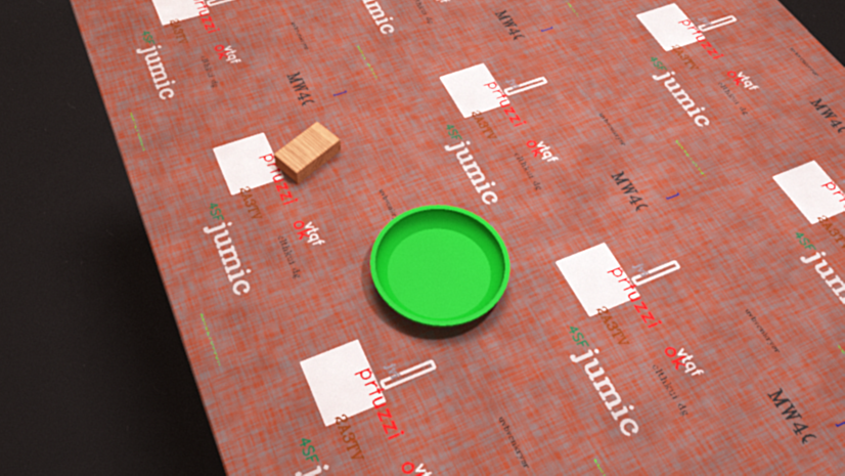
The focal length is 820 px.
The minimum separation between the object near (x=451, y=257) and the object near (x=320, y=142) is 12.0 cm.
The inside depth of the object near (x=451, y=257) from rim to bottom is 2.0 cm.
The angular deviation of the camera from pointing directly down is 32 degrees.
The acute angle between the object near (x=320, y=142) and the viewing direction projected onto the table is 39 degrees.
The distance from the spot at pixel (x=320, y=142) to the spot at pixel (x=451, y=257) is 20.2 cm.
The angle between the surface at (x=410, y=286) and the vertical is 90 degrees.
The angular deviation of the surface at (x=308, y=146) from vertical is 90 degrees.
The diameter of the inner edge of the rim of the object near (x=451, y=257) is 13.5 cm.
